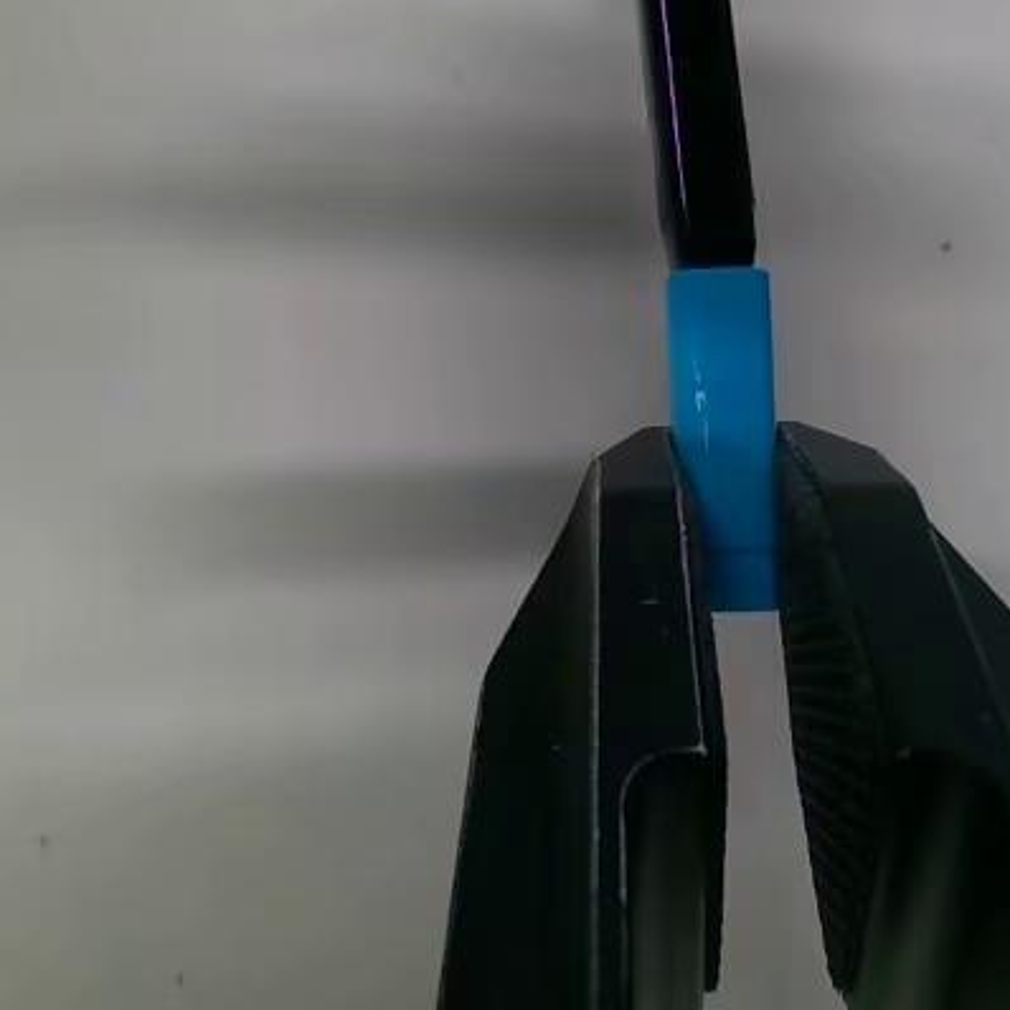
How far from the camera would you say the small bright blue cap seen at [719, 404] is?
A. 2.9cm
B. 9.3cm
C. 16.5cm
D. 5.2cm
B.
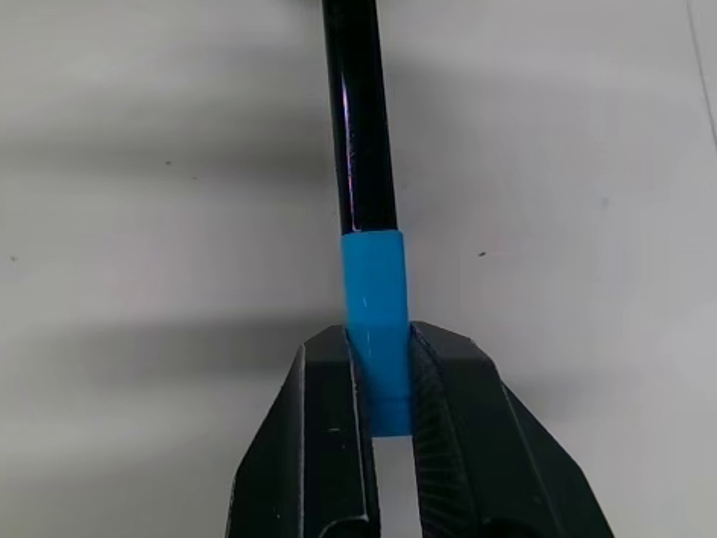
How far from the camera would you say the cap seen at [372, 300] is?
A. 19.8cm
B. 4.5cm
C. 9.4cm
C.
